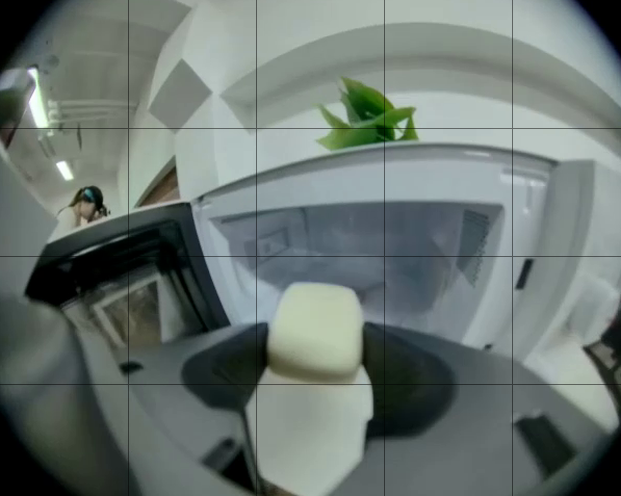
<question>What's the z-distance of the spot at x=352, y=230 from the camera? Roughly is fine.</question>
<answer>377 millimetres</answer>
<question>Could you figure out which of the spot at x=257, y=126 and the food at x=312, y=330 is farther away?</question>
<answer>the spot at x=257, y=126</answer>
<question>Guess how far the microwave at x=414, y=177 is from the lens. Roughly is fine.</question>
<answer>74 millimetres</answer>
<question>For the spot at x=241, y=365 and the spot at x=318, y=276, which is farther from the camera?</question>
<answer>the spot at x=318, y=276</answer>
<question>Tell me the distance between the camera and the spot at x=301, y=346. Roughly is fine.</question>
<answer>79 millimetres</answer>
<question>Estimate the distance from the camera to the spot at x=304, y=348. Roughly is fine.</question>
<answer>79 millimetres</answer>
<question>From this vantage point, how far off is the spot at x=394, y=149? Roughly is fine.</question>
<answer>73 millimetres</answer>
